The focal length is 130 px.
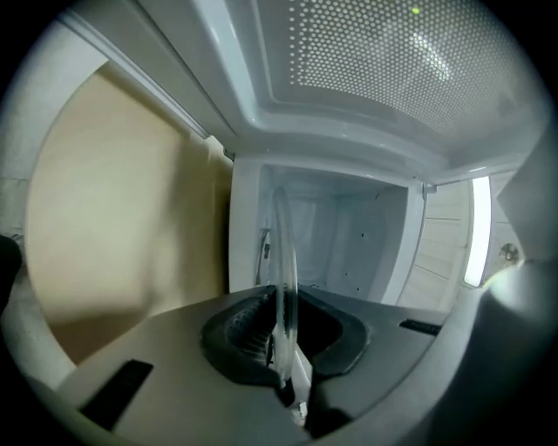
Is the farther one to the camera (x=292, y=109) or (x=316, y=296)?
(x=316, y=296)

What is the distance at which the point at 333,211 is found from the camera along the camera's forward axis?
1.030 feet

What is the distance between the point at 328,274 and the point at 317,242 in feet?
0.313

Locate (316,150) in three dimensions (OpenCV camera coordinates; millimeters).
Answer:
(26, -50, 83)

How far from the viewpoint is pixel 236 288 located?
0.126 m

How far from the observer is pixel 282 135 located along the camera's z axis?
0.227 ft

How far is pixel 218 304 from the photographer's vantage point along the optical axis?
0.232 feet

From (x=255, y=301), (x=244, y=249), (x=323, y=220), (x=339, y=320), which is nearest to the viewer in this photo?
(x=339, y=320)

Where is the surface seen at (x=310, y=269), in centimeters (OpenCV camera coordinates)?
(8.7, 13.0, 34.3)

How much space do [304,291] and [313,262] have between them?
26.9cm

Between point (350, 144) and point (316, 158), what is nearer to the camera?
point (350, 144)

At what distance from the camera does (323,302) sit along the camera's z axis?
72 millimetres

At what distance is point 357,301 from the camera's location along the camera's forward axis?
0.068m

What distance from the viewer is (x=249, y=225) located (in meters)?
0.112

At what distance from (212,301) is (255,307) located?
0.028m

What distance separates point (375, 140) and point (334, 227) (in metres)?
0.279

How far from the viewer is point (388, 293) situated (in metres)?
0.131

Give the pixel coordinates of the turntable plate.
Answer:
[282, 248]
